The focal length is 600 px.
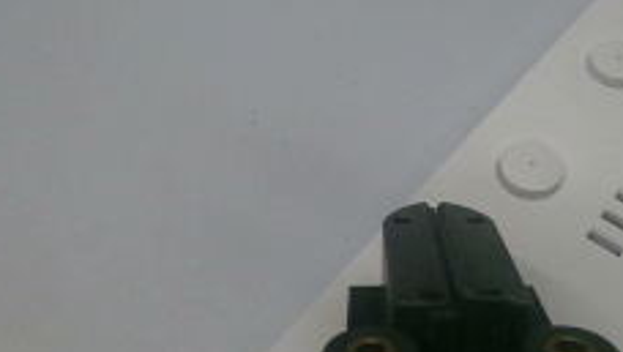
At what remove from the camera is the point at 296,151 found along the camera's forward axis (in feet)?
0.59

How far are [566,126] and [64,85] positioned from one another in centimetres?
15.8

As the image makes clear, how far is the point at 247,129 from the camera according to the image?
18.8 centimetres

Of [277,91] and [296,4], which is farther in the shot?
[296,4]

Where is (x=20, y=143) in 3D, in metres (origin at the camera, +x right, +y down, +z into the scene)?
(-0.088, -0.010, 0.191)

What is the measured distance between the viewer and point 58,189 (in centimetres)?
18.0

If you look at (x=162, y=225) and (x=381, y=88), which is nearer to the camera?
(x=162, y=225)

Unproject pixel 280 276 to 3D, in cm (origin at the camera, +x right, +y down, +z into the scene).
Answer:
(-0.8, 2.7, 15.6)

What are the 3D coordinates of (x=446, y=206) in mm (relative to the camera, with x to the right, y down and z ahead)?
(24, 5, 103)

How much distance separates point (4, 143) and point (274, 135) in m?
0.08

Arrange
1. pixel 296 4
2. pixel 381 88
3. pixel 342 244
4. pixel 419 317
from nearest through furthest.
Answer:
pixel 419 317, pixel 342 244, pixel 381 88, pixel 296 4

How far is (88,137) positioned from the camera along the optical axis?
7.51 inches

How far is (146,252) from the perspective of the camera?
0.538 feet

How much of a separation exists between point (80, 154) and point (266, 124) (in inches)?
2.22

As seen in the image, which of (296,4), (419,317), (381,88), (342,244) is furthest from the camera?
(296,4)

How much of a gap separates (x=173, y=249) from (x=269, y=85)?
0.07m

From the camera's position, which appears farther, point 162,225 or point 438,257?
point 162,225

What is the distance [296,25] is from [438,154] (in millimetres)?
74

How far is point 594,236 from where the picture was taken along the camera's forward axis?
0.12 m

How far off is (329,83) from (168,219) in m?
0.07

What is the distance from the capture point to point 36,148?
190mm

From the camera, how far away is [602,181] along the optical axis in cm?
13.1

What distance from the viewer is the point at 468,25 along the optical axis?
0.687 feet
